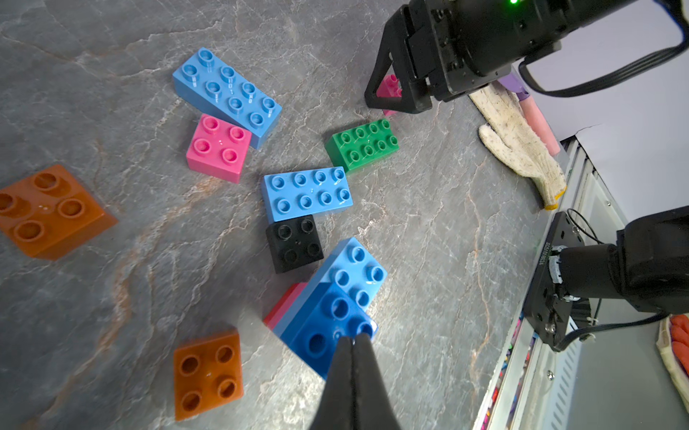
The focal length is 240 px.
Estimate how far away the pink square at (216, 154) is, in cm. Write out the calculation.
Physical size ≈ 3.5 cm
Endpoints: (210, 175), (227, 122)
Size in pixels = √((227 - 210)² + (175 - 122)²) = 56 px
Distance from the camera = focal length × physical size / size in pixels = 240 × 3.5 / 56 = 15.0 cm
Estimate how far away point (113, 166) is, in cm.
14.8
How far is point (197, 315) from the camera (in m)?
0.15
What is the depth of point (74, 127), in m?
0.14
